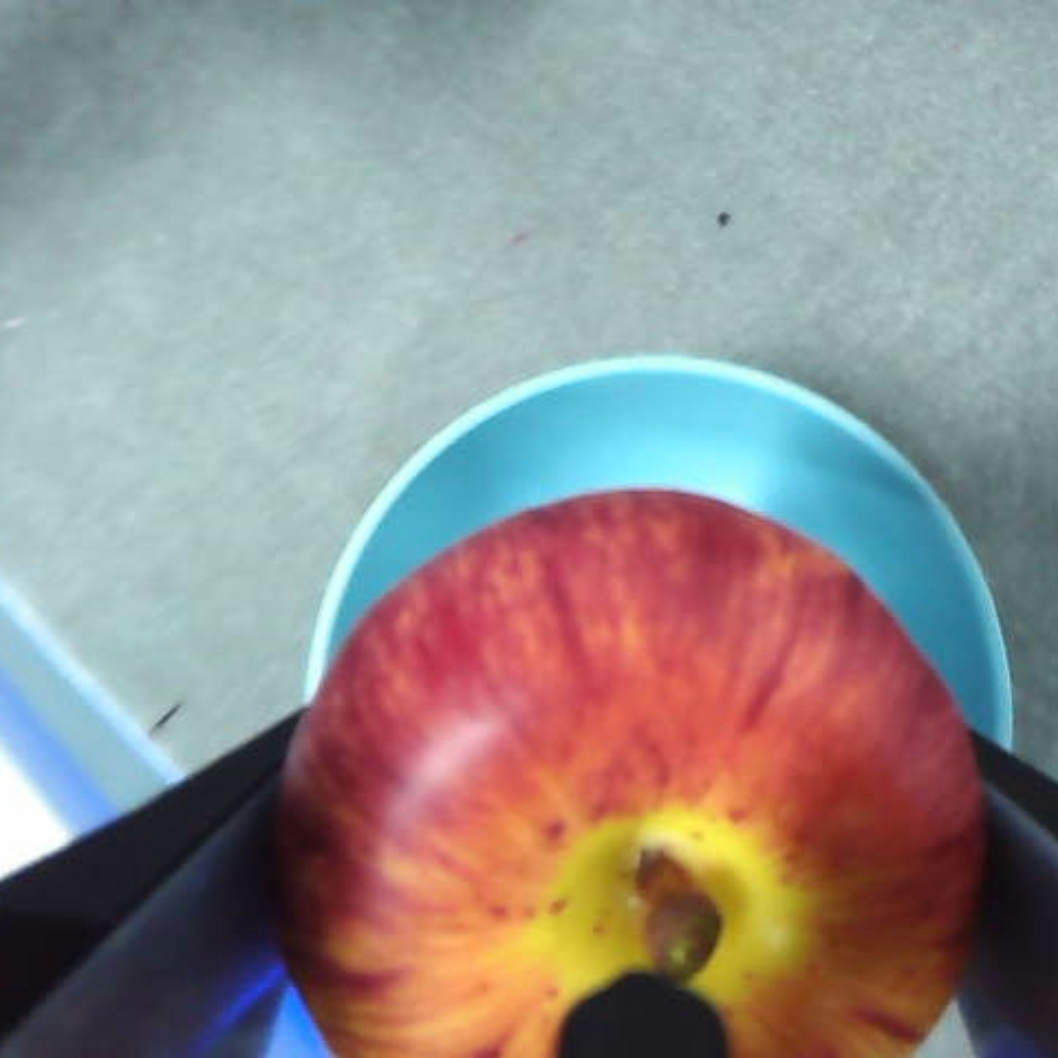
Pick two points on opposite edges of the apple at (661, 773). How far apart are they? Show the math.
Physical span: about 6.5 cm
Edge pixels: (285, 773), (977, 773)
Span in pixels = 977 - 285 = 692 px
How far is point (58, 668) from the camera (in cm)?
23.8
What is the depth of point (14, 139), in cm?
25.7
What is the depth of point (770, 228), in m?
0.232
